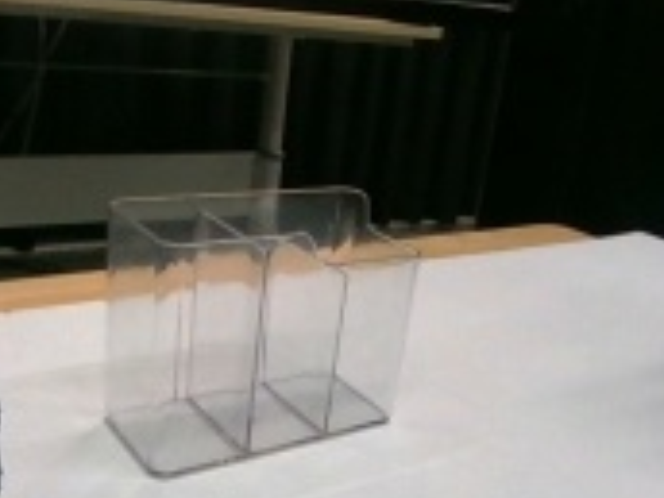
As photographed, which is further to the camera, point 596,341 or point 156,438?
point 596,341

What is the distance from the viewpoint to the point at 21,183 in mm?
1756

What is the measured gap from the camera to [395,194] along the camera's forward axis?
2.86 metres

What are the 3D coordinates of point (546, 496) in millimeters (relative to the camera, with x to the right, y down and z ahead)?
(93, 108, 360)

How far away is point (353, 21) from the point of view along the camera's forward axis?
150.9 cm

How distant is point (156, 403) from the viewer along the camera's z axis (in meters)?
0.34

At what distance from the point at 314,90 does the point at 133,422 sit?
2266 mm

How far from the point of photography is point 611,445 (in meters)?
0.41

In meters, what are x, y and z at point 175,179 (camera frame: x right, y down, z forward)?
(-0.357, -0.155, 1.925)

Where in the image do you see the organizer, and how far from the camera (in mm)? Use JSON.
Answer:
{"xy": [256, 326], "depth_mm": 337}

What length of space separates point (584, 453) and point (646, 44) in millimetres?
1416

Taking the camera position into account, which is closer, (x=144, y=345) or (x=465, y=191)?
(x=144, y=345)

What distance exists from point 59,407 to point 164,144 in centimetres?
189.3

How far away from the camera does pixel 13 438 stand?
1.153 ft

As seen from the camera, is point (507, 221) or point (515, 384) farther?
point (507, 221)

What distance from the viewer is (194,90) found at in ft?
7.23

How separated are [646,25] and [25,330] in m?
1.50

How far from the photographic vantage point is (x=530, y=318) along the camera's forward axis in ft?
1.85
